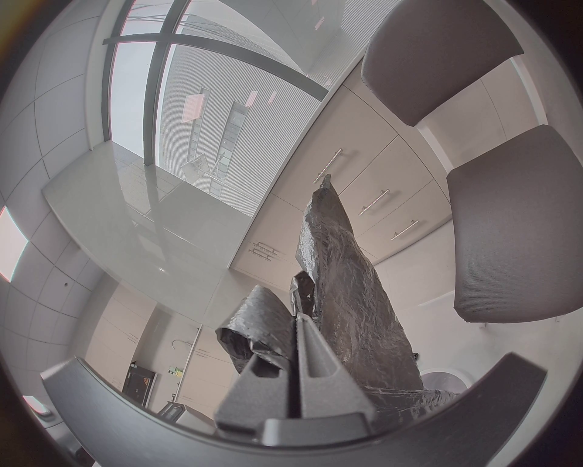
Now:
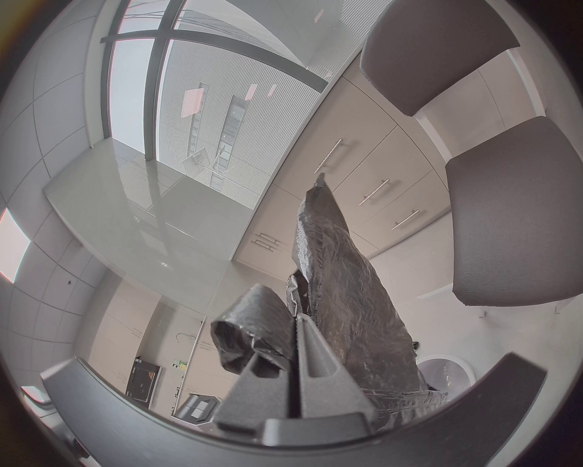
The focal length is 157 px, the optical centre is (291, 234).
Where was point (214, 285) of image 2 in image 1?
[211, 292]
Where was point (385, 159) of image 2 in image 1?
[386, 169]
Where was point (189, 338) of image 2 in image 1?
[185, 345]
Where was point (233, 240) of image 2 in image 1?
[230, 247]
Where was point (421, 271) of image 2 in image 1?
[421, 281]
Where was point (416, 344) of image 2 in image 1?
[416, 355]
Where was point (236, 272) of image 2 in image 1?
[234, 280]
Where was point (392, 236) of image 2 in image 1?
[392, 246]
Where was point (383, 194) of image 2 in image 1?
[383, 204]
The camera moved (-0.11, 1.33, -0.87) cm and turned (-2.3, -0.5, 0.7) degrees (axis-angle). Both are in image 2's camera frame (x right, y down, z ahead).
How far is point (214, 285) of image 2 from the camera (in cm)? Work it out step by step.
In image 1: (211, 292)
Lens distortion: too large to triangulate
Depth by eye ≈ 101.2 cm
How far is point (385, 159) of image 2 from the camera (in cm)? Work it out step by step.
In image 1: (386, 169)
Lens distortion: too large to triangulate
Depth by eye ≈ 45.6 cm
